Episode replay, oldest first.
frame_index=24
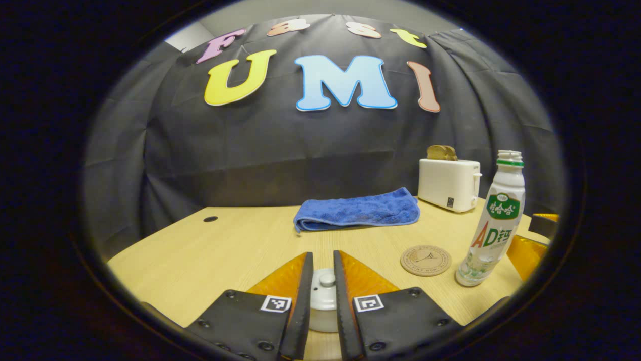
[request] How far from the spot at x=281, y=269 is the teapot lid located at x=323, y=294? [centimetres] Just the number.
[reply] 3.7
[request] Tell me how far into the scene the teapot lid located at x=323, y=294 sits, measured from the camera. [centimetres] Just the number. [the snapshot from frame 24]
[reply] 7.0
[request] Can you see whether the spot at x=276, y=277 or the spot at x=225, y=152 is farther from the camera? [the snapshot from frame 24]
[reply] spot at x=225, y=152
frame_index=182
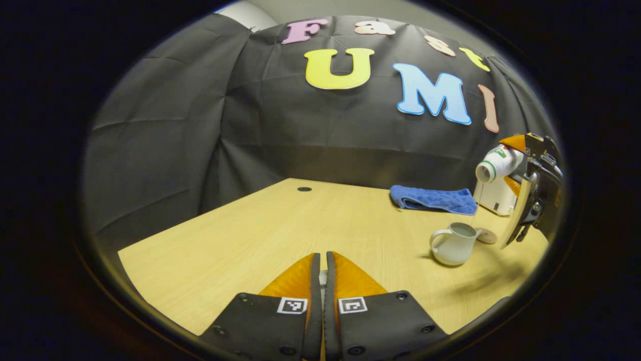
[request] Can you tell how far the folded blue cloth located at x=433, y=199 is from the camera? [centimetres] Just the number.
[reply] 45.2
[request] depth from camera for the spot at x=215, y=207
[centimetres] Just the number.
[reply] 79.7
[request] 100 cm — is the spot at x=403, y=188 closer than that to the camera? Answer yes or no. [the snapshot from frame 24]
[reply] Yes.
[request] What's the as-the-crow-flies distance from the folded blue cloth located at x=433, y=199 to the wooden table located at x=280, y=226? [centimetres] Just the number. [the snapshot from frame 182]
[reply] 50.0
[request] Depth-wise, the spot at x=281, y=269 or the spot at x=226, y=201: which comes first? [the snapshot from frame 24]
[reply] spot at x=281, y=269
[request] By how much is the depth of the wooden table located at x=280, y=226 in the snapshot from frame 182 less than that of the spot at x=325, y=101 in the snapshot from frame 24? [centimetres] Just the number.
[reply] 17.7
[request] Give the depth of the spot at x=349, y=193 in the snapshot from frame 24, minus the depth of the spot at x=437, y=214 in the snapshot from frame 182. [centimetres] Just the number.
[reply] 16.5
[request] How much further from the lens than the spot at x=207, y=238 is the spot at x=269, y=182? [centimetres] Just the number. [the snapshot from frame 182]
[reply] 58.6
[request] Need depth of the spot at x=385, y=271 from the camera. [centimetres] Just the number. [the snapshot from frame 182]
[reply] 20.8
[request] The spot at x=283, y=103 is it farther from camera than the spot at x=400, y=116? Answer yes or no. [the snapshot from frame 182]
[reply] Yes.
